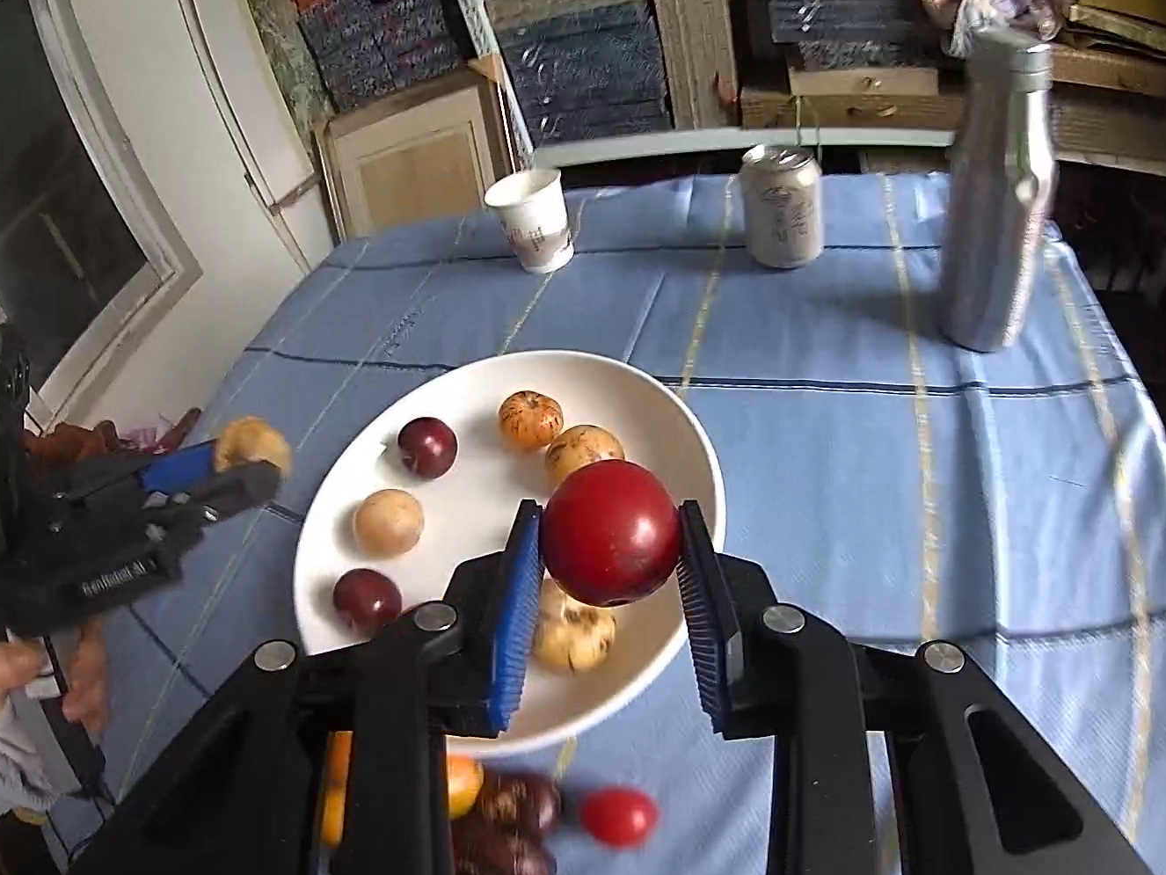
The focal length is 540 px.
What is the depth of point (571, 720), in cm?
19.3
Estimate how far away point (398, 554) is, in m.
0.294
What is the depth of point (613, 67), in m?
1.150
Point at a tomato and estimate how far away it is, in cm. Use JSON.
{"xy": [620, 815], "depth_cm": 16.8}
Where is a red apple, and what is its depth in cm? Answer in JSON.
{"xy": [611, 533], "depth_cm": 11.3}
